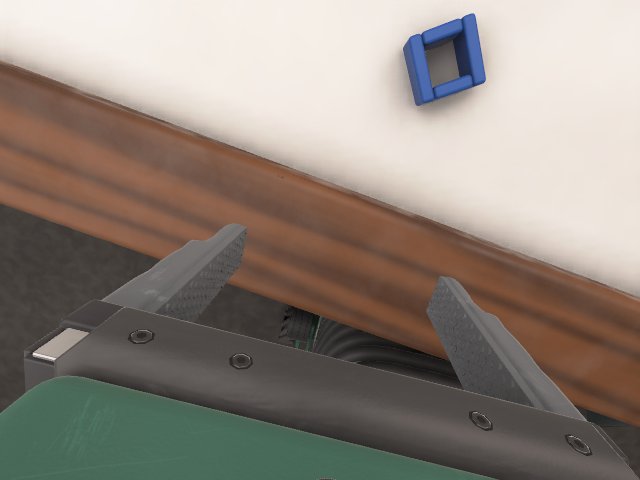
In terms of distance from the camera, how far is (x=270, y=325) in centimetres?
122.4

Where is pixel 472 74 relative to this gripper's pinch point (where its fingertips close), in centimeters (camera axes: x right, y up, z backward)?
(10.7, 14.5, -6.5)

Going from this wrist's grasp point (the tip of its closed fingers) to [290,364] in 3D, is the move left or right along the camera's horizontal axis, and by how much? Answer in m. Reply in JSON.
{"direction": "left", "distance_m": 0.017}

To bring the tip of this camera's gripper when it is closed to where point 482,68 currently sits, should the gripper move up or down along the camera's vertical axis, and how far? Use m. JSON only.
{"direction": "up", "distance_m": 0.148}

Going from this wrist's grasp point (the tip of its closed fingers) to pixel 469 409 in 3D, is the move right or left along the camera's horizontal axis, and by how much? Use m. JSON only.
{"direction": "right", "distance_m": 0.021}

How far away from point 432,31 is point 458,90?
47mm

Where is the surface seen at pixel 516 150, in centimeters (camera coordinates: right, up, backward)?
(17.7, 8.1, -29.0)

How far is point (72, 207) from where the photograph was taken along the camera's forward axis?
28.7 centimetres

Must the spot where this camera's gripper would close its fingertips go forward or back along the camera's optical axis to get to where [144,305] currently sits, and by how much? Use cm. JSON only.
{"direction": "back", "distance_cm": 9.3}

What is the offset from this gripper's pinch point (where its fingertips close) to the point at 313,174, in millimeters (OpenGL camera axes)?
(-17, 80, -124)

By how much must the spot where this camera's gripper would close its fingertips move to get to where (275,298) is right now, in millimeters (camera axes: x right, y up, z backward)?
(-53, -38, -118)

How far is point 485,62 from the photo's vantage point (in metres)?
0.271

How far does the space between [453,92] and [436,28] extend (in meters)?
0.047

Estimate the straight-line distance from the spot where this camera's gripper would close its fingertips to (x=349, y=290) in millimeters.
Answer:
114

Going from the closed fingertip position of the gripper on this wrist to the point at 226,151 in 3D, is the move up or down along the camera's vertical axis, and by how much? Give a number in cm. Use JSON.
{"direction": "up", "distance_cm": 9.1}

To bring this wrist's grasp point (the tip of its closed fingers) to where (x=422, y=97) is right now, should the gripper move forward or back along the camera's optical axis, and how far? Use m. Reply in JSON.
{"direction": "forward", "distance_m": 0.072}

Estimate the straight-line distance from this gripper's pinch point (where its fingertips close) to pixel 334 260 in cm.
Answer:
10.1

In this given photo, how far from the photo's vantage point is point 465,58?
252 mm

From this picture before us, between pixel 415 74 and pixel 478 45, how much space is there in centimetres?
4.8

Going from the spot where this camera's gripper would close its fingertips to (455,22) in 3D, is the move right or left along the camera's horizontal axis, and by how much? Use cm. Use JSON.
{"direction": "right", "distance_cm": 9.0}
